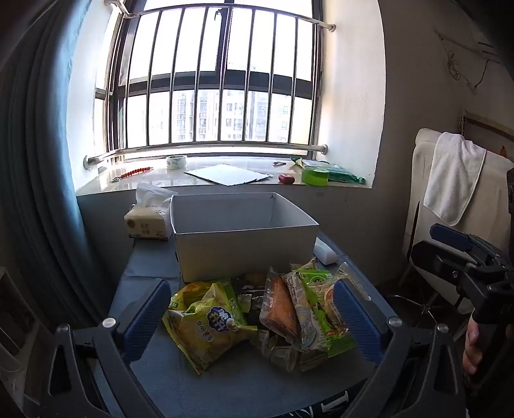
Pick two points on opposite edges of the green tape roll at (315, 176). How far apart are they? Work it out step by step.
Physical span ≈ 9.7 cm
Edge pixels: (301, 174), (328, 178)
Apparent span = √((328 - 301)² + (178 - 174)²) = 27 px
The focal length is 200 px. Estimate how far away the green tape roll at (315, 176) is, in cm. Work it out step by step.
Distance from the camera = focal length × physical span / apparent span = 200 × 9.7 / 27 = 71.9 cm
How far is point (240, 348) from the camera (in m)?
0.266
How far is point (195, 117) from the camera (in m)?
0.861
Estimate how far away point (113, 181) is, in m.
0.623
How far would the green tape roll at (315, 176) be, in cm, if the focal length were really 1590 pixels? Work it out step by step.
Distance from the camera = focal length × physical span / apparent span = 1590 × 9.7 / 27 = 571.2 cm
